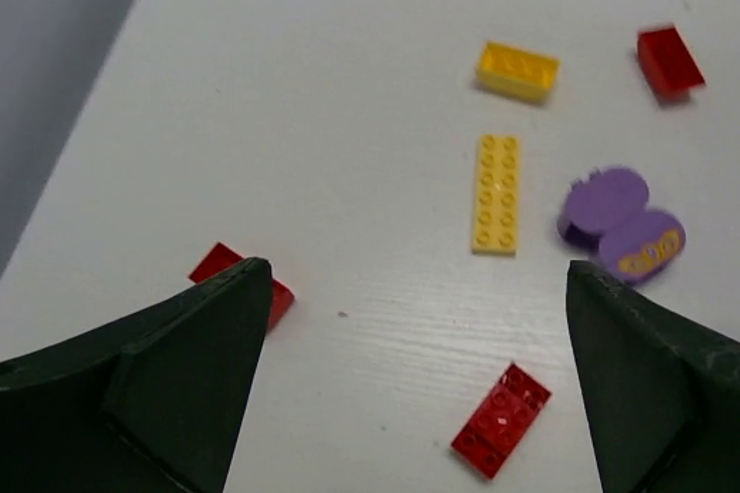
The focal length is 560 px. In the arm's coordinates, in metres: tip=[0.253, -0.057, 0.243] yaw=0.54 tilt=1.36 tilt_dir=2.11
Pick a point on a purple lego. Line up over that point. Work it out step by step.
Purple lego: at (639, 246)
Going straight down, the gripper lands at: (420, 404)
Gap right in the picture ~ 0.145 m
Gap up in the picture ~ 0.097 m
Picture right, in the arm's axes = (cos(yaw), sin(yaw)) = (cos(0.54), sin(0.54)) = (0.858, 0.514)
Picture up, in the arm's axes = (-sin(yaw), cos(yaw)) = (-0.514, 0.858)
Move = gap right * picture right + gap up * picture up = 0.145 * (0.858, 0.514) + 0.097 * (-0.514, 0.858) = (0.075, 0.158) m
Goal = tip + move = (0.253, -0.057) + (0.075, 0.158) = (0.328, 0.101) m
Length of the move = sqrt(0.075**2 + 0.158**2) = 0.175 m
Lined up already (within 0.02 m)? 0.175 >= 0.02, so no
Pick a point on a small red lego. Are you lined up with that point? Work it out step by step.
Small red lego: at (502, 417)
Going straight down, the gripper lands at: (420, 404)
Gap right in the picture ~ 0.050 m
Gap up in the picture ~ -0.010 m
Picture right, in the arm's axes = (cos(yaw), sin(yaw)) = (cos(0.54), sin(0.54)) = (0.858, 0.514)
Picture up, in the arm's axes = (-sin(yaw), cos(yaw)) = (-0.514, 0.858)
Move = gap right * picture right + gap up * picture up = 0.050 * (0.858, 0.514) + (-0.010) * (-0.514, 0.858) = (0.048, 0.017) m
Goal = tip + move = (0.253, -0.057) + (0.048, 0.017) = (0.301, -0.040) m
Length of the move = sqrt(0.048**2 + 0.017**2) = 0.051 m
Lined up (within 0.02 m)? 0.051 >= 0.02, so no
